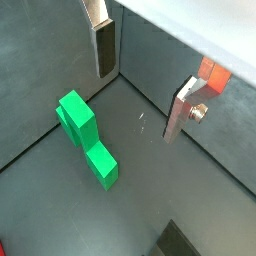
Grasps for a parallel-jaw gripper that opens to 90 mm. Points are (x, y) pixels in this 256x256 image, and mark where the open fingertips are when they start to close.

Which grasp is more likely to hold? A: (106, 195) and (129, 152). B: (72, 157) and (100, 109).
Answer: B

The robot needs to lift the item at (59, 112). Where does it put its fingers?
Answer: [[58, 129], [104, 119]]

